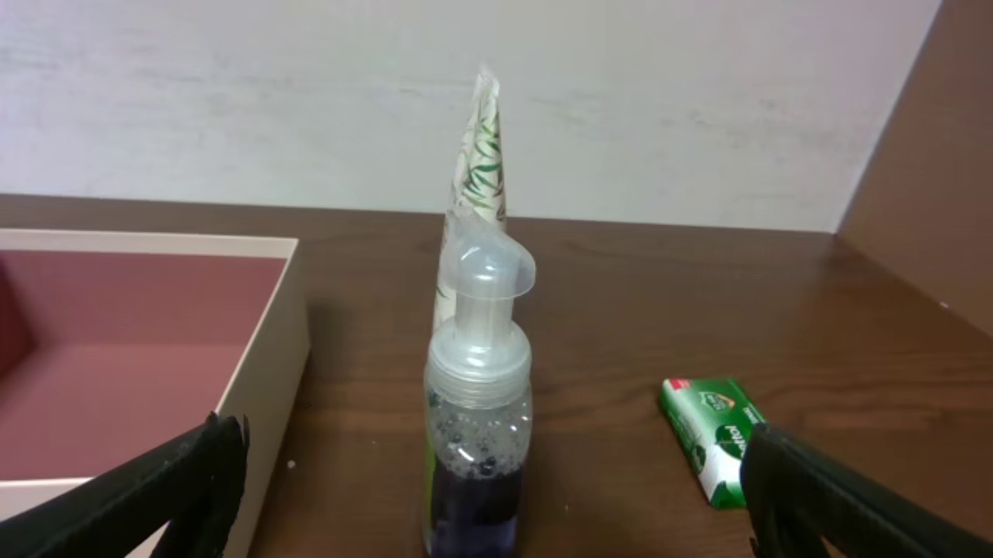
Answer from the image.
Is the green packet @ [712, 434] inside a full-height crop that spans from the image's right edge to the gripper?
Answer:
yes
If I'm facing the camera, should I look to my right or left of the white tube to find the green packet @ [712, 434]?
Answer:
left
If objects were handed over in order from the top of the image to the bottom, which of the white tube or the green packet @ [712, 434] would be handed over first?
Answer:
the white tube
